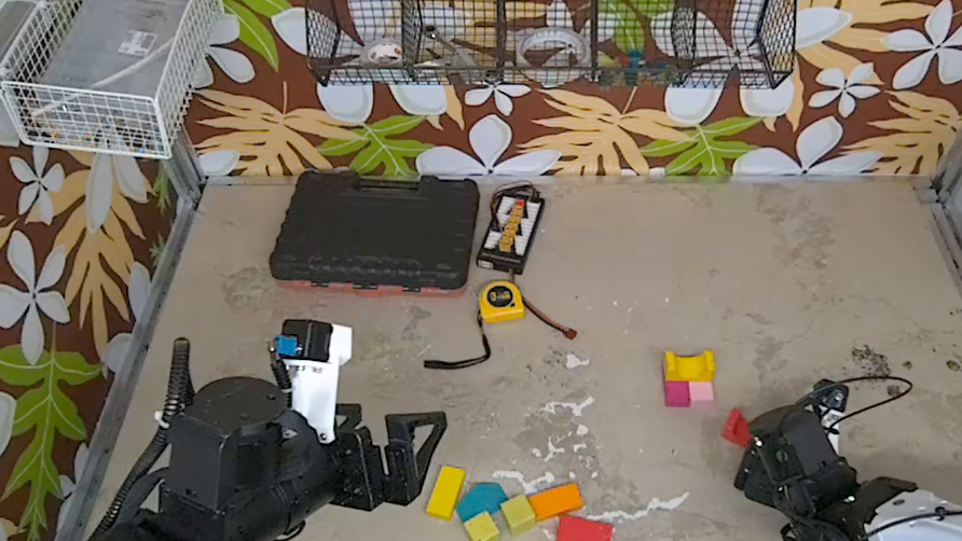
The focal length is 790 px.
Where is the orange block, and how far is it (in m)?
(566, 498), 0.906 m
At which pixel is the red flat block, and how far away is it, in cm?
(571, 532), 88.8 cm
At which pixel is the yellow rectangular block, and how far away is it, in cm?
(449, 489), 90.6 cm
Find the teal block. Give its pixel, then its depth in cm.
(481, 497), 88.2 cm
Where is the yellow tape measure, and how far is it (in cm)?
(504, 302), 105.5 cm
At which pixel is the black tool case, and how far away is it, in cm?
(369, 243), 110.1 cm
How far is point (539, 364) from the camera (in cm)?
102.5
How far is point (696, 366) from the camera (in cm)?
98.6
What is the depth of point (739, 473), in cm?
86.7
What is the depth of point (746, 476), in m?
0.844
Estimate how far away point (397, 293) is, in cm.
106.7
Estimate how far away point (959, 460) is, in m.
0.949
